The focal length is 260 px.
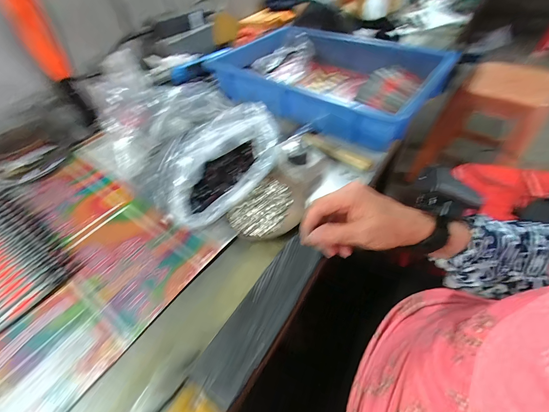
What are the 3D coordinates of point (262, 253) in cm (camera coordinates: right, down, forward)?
(-1.4, 5.8, 31.5)

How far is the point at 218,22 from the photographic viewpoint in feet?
2.425

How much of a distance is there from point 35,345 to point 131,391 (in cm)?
12.6

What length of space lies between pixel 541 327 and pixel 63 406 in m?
0.393

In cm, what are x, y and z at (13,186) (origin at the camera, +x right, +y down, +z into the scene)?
(-44.1, -3.4, 43.8)

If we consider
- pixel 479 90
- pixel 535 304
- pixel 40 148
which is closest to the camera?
pixel 535 304

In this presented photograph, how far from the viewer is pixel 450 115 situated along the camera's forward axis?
97.9 centimetres

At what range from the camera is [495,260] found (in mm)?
279

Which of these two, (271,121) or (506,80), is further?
(506,80)

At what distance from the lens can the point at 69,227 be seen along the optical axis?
371mm

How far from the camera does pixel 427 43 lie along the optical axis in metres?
0.857

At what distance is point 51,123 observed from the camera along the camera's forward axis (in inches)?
19.96

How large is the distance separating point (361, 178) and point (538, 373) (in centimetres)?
28.2

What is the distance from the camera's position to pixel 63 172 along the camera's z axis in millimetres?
466

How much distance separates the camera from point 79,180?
1.466ft

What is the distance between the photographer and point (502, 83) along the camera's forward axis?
91.4 cm

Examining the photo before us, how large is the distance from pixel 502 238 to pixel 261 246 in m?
0.267

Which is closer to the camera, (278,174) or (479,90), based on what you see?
(278,174)

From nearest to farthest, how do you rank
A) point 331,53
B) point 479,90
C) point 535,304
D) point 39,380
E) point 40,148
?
point 535,304 → point 39,380 → point 40,148 → point 331,53 → point 479,90

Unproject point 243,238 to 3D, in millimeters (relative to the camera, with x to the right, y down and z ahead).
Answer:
(-40, 41, 327)

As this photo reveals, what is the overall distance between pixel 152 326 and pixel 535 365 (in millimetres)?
318

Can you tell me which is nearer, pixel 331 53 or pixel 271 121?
pixel 271 121

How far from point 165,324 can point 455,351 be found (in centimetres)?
27.8
